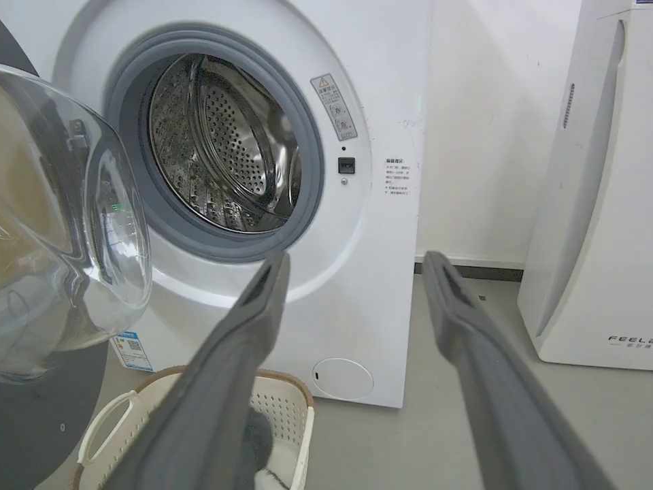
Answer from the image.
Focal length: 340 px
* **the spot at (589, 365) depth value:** 677 millimeters
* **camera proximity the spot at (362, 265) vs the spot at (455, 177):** The spot at (362, 265)
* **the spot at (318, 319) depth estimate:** 554 millimeters
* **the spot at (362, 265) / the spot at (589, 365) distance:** 598 millimeters
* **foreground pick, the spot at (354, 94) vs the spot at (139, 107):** The spot at (354, 94)
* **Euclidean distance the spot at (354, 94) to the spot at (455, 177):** 597 millimeters
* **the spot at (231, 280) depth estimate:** 582 millimeters
